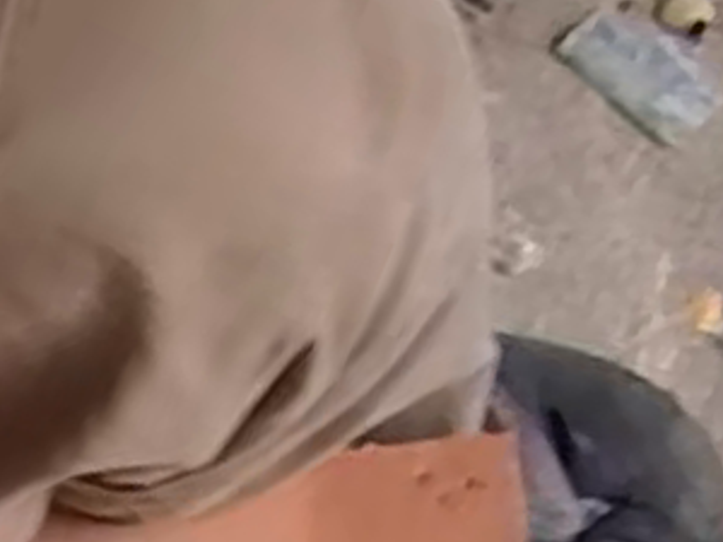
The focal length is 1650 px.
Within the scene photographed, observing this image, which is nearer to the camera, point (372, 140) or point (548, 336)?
point (372, 140)

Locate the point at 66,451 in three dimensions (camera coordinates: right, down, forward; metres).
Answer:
(-0.049, 0.030, 0.284)

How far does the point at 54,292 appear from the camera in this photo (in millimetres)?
268

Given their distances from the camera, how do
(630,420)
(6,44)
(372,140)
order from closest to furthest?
(6,44) < (372,140) < (630,420)

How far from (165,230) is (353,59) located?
43 mm

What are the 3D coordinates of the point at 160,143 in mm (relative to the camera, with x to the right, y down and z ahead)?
(-31, -20, 259)

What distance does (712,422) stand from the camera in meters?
0.763

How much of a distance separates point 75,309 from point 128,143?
30 millimetres

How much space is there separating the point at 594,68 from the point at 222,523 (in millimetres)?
429

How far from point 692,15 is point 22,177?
0.671 m

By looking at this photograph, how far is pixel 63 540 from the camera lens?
1.673 feet

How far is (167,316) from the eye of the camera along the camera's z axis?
269 mm

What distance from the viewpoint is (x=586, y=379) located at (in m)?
0.732

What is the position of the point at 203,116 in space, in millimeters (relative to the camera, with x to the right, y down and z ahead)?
(-24, -24, 261)

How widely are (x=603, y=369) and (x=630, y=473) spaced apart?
0.059 m

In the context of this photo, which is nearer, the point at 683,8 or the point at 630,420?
the point at 630,420

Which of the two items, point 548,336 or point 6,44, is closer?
point 6,44

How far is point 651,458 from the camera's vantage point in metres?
0.707

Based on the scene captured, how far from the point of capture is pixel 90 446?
0.282 m

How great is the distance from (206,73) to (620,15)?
645 mm

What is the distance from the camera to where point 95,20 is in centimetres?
25.5

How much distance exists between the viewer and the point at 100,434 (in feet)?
0.918

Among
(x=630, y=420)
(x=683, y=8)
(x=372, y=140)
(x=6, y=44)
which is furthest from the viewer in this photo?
(x=683, y=8)
